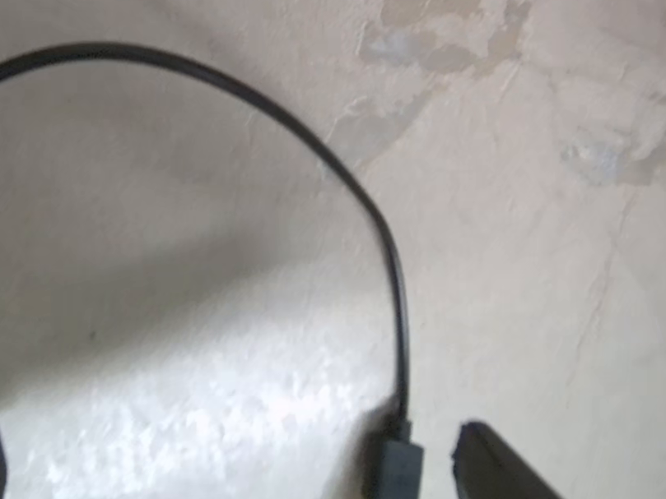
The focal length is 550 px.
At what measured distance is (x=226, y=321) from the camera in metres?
0.12

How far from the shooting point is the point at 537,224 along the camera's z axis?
16.5cm

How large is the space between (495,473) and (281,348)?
5.3 cm

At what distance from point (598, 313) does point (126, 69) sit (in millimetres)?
150

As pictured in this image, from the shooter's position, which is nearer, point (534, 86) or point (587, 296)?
point (534, 86)

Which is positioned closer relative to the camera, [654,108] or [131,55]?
[131,55]

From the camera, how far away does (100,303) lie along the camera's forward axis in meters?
0.11

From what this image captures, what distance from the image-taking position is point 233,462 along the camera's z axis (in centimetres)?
13.4

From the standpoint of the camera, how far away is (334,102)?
0.414ft

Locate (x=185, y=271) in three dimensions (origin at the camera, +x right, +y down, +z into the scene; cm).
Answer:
(-3.2, 0.4, 11.8)

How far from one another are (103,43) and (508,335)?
0.419 ft

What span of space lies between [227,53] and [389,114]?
0.141 feet

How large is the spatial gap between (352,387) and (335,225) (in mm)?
38

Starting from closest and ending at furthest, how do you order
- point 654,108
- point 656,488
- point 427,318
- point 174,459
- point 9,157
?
1. point 9,157
2. point 174,459
3. point 427,318
4. point 654,108
5. point 656,488

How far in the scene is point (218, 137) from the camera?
0.11 metres

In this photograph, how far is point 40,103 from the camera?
0.10 m

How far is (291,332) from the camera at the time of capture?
0.13 meters

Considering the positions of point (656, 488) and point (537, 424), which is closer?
point (537, 424)

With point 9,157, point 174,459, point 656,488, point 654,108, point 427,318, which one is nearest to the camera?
point 9,157

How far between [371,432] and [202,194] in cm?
7.3

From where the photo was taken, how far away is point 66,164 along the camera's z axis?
0.329ft

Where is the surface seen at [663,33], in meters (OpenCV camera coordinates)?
(0.096, -0.061, 0.174)

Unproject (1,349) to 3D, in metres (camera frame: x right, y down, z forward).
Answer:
(-0.064, 0.018, 0.103)
